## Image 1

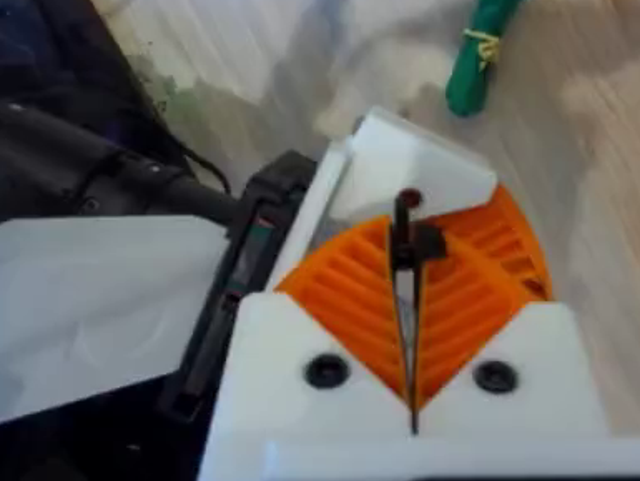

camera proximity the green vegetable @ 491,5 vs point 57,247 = point 57,247
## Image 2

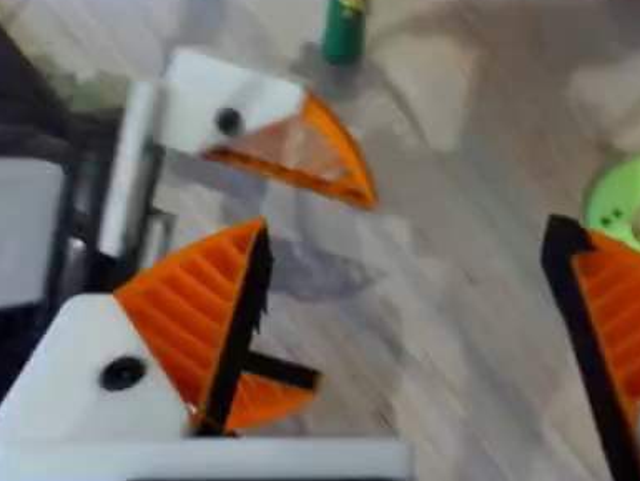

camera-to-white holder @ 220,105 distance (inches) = 10
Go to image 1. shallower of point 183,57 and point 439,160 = point 439,160
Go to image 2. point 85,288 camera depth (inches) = 10
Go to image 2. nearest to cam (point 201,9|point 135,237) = point 135,237
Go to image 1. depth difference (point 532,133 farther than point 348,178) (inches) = 6
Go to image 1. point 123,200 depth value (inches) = 9
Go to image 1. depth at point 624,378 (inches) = 16
